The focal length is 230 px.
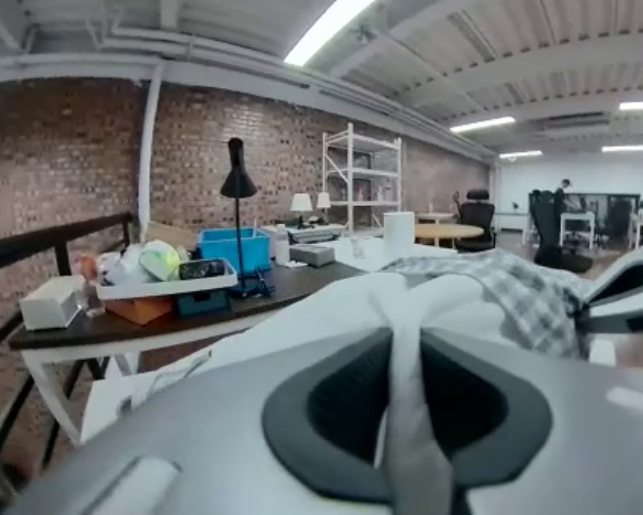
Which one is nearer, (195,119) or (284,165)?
(195,119)

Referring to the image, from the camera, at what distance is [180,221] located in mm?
2477

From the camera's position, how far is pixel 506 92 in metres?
2.346

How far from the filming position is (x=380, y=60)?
2.289 metres

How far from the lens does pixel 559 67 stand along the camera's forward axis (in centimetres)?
113.1

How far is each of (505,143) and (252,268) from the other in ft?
20.484

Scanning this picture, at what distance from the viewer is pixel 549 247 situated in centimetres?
152.6

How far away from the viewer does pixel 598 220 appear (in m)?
2.830

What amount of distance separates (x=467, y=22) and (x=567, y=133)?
3.851m

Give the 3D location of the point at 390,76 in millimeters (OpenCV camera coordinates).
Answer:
(885, -2684, 2678)

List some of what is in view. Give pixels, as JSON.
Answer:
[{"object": "white pillow", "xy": [399, 287]}, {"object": "blue box", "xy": [233, 252]}]

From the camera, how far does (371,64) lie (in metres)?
2.419

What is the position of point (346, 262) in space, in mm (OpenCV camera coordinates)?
(117, 27, 1105)

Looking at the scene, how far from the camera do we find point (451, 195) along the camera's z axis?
486.2 centimetres

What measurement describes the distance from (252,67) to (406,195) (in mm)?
3266

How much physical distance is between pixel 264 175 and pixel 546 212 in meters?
3.255

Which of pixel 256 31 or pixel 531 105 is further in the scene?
pixel 531 105

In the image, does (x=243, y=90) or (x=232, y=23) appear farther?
(x=243, y=90)
